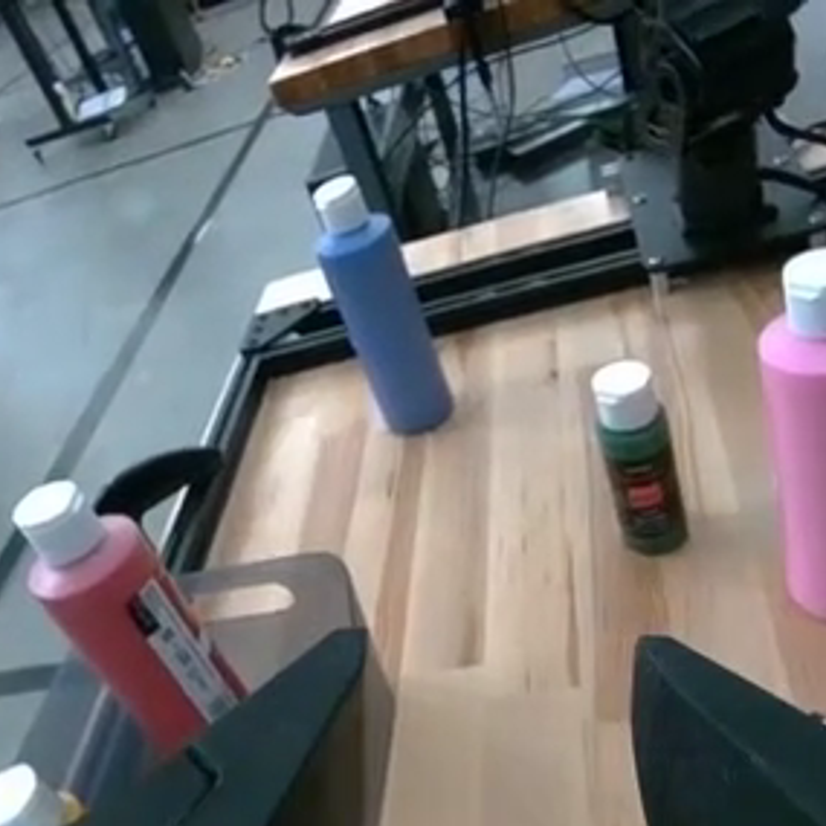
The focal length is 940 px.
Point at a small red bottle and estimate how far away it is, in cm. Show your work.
Position in the image: (102, 583)
Endpoints: (75, 644), (166, 573)
Size in pixels = √((166 - 75)² + (644 - 573)²) = 115 px
True size ≈ 4.8 cm
Distance = focal length × true size / size in pixels = 940 × 4.8 / 115 = 39.2 cm
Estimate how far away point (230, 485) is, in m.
0.654
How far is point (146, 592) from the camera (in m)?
0.395
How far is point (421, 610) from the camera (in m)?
0.505
